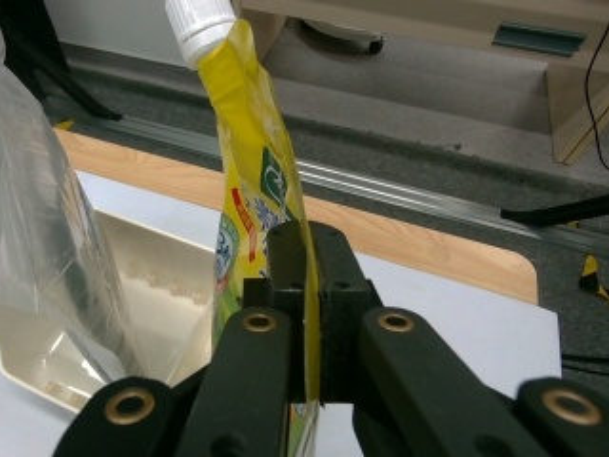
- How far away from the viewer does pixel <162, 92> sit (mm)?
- Somewhere near 1552 millimetres.
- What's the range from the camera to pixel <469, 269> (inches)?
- Roughly 18.3 inches from the viewpoint.
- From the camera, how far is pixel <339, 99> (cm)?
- Close to 156.0 centimetres.
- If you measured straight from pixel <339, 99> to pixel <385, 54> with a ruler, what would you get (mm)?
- They're about 375 millimetres apart.
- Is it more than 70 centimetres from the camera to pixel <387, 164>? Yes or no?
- Yes.
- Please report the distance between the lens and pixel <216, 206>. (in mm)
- That's 489 millimetres.
